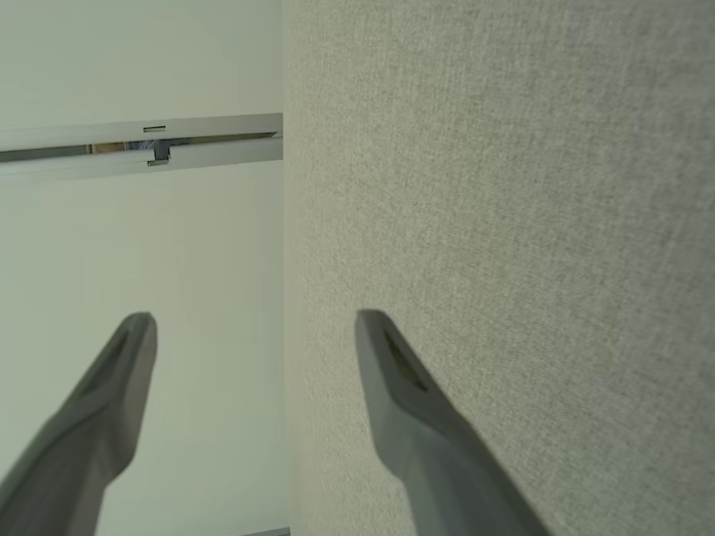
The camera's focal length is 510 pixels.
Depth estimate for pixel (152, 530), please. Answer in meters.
1.13 m.
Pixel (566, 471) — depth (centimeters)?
18 cm.
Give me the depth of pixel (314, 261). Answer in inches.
15 in.
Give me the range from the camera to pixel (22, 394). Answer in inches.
34 in.
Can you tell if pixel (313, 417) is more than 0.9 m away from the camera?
No.
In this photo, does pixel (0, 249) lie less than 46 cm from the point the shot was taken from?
No.
